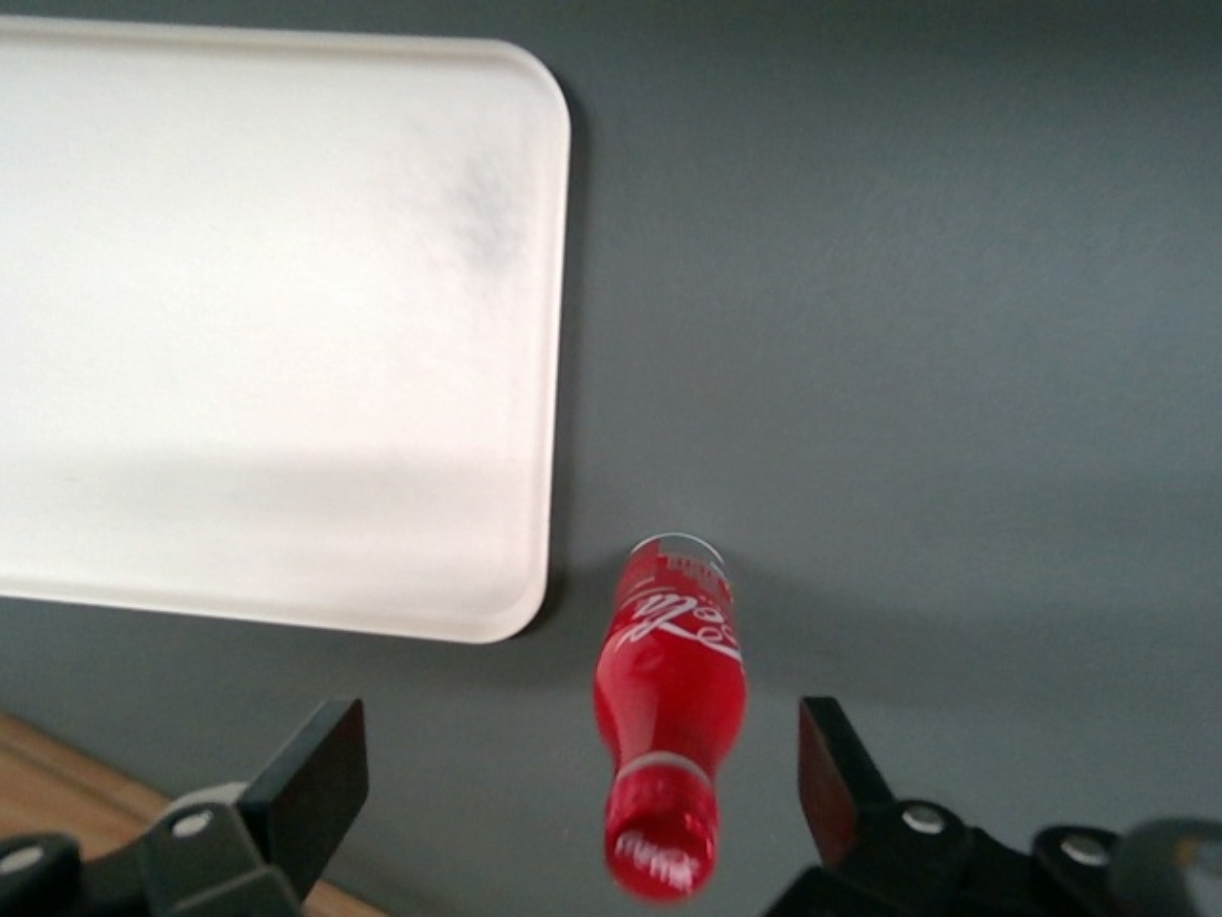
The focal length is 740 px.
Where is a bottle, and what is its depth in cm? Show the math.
Location: (669, 679)
Opposite edges: (598, 718), (741, 718)
Apparent span = 741 - 598 = 143 px
Physical span ~ 4.2 cm
Depth = focal length * physical span / apparent span = 740 * 4.2 / 143 = 21.7 cm
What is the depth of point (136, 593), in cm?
36.1
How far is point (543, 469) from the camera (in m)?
0.339
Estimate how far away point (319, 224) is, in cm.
32.9
